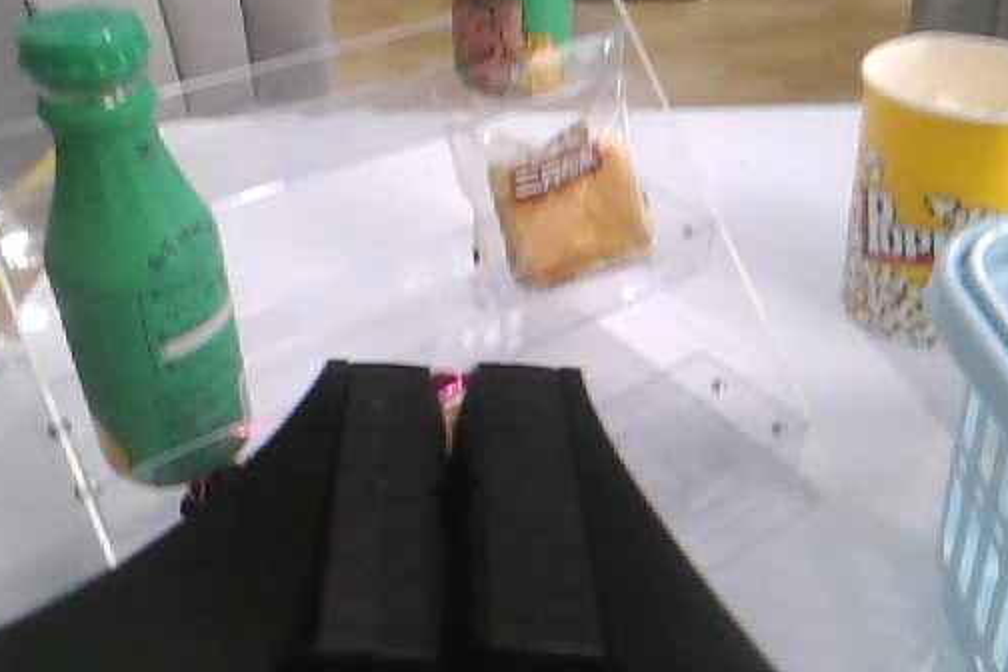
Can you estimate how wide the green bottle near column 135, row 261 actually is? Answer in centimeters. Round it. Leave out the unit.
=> 6
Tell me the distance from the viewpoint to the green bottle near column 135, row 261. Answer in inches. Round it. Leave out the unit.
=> 14
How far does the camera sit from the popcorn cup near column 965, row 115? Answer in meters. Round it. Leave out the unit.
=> 0.53
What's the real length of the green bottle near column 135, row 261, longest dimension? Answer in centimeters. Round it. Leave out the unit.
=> 19
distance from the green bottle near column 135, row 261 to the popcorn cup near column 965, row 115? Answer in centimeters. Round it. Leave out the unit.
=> 43
